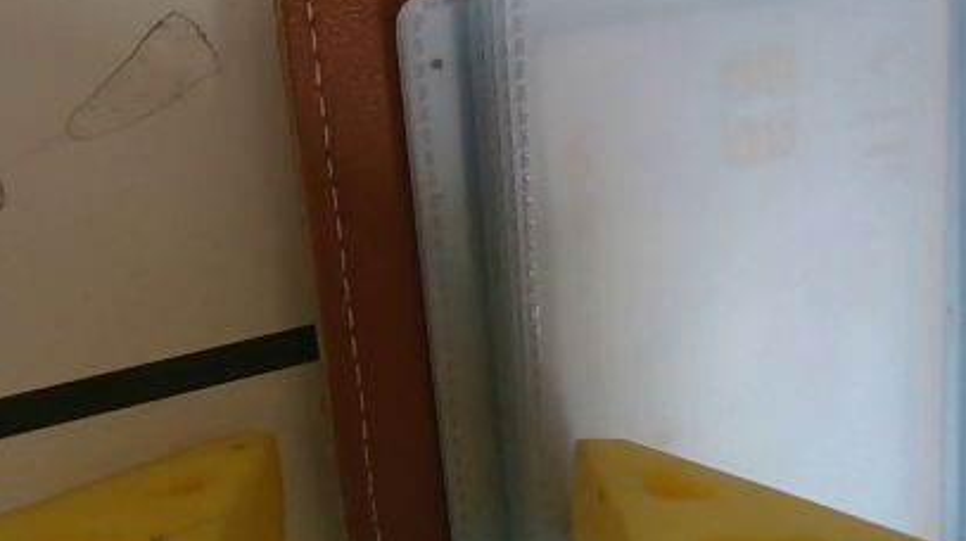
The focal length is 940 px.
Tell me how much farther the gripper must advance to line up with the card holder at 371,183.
0.008 m from the fingertips.
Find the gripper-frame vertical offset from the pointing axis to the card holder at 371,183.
Move the gripper 0.030 m up.
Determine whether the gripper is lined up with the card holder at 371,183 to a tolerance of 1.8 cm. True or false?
false
